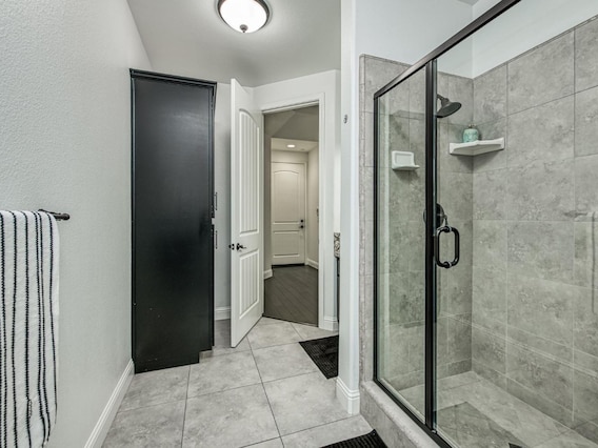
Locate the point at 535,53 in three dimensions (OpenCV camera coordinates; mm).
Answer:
(1327, -959, 1559)

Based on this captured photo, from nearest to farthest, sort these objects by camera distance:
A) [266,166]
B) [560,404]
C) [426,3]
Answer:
[560,404], [426,3], [266,166]

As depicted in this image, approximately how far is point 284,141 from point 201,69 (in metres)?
2.86

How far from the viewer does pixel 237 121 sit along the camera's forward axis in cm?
246

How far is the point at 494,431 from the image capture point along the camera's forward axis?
136 centimetres

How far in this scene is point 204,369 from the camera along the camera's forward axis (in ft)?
7.00

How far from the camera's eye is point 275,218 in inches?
254

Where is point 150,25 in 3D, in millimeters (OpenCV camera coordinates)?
(-1135, -1520, 2232)

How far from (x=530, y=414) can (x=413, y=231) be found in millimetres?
1174

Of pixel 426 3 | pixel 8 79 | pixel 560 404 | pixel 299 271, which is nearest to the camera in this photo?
pixel 8 79

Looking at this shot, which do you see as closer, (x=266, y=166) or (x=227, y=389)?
(x=227, y=389)

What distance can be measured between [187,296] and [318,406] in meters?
1.19

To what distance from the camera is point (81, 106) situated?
1324 millimetres

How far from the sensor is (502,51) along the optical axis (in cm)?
161

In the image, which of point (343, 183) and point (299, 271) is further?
point (299, 271)

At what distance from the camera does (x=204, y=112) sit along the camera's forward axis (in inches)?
85.2

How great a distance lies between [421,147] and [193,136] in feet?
5.21

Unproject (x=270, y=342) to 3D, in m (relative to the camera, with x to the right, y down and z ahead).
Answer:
(-0.25, 1.06, 2.58)

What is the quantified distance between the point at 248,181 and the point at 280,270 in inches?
136

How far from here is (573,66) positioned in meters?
1.40

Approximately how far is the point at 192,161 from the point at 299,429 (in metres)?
1.85

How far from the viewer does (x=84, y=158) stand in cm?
136

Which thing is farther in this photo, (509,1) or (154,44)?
(154,44)
